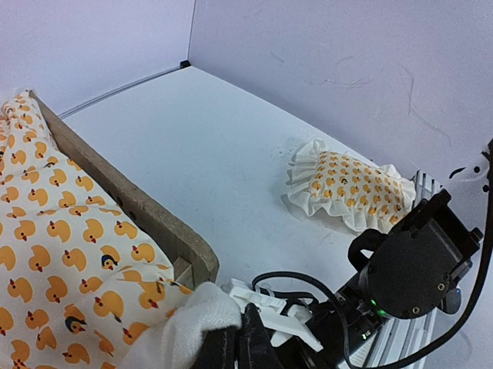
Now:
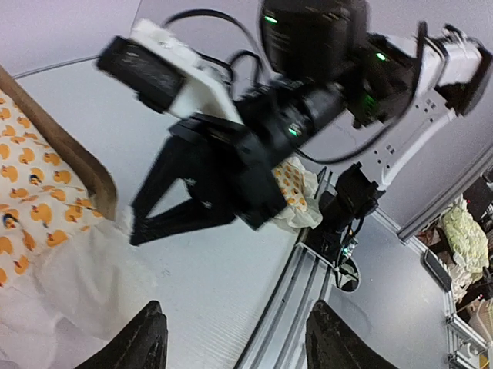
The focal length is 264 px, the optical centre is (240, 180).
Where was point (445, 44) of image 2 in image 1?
moved
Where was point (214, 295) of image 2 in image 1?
hidden
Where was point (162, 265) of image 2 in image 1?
hidden
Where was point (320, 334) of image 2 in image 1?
on the gripper
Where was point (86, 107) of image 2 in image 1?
[157, 132]
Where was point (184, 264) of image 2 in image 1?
hidden
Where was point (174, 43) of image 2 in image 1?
moved
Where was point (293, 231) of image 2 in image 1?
hidden
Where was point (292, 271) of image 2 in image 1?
hidden
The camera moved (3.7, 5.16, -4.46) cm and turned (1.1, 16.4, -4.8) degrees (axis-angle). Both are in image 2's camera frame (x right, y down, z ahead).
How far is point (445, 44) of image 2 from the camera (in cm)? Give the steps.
Same point in image 1: it moved, so can't triangulate
Estimated depth ≈ 21.4 cm
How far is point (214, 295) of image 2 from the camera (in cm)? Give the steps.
Same point in image 1: hidden, so can't triangulate
Estimated depth ≈ 33.2 cm
